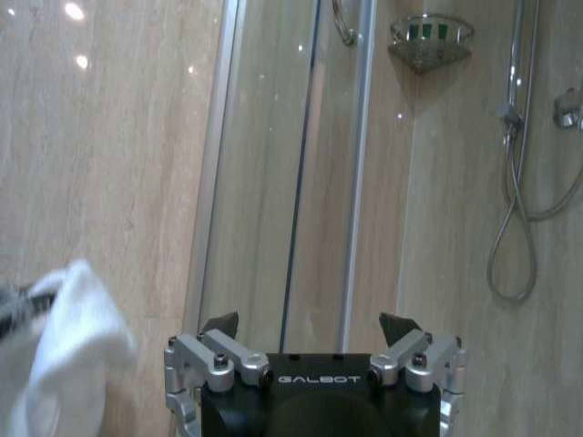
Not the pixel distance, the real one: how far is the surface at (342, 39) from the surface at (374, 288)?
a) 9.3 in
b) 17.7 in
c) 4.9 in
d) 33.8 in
d
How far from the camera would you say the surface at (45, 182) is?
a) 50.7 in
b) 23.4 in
b
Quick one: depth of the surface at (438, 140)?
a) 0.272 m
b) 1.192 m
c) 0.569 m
b
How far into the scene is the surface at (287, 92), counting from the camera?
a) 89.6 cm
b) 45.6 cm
a
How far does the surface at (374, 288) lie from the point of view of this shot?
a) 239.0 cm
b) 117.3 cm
b
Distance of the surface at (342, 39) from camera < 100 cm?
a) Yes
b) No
a
